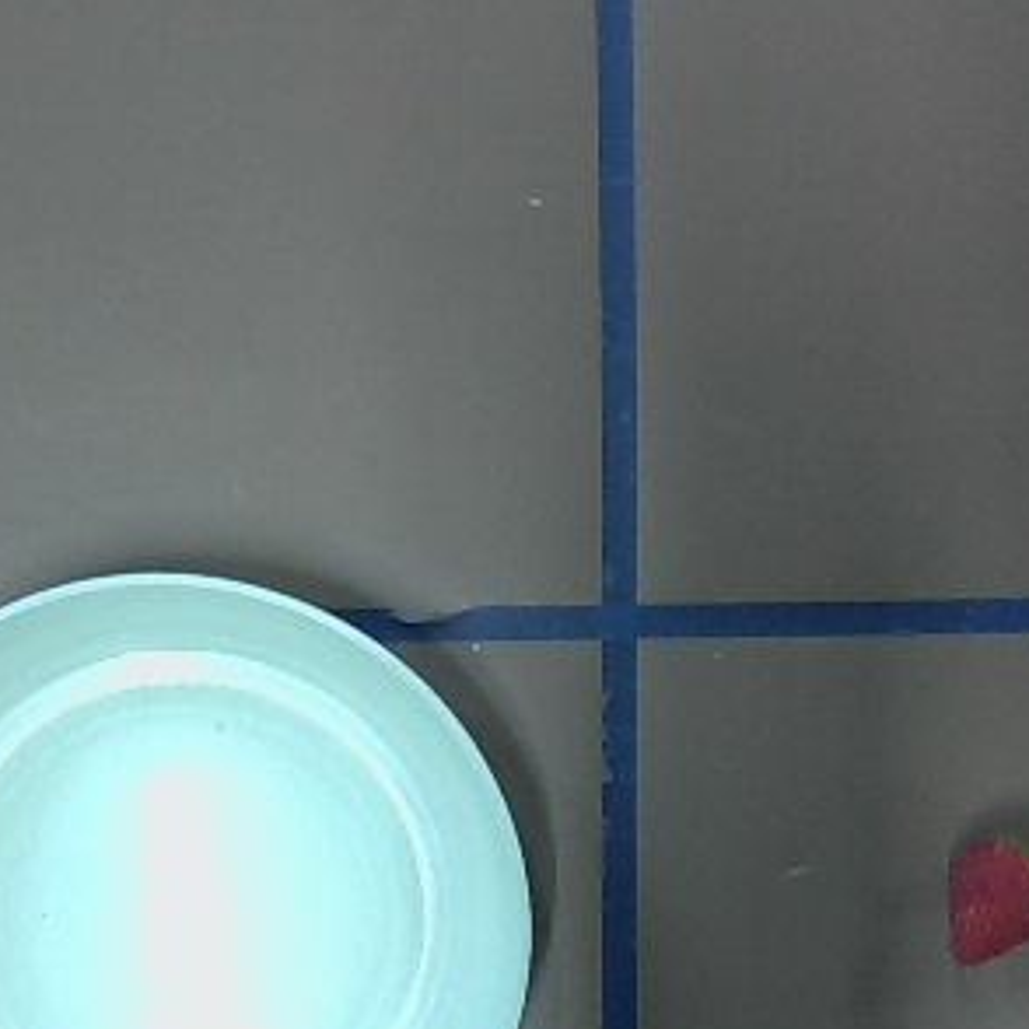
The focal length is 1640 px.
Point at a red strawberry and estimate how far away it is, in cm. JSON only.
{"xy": [1002, 887], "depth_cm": 45.8}
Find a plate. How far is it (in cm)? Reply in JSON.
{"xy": [155, 841], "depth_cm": 46.4}
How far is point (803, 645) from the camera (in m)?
0.463
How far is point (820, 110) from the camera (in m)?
0.442
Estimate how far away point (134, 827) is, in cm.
46.3
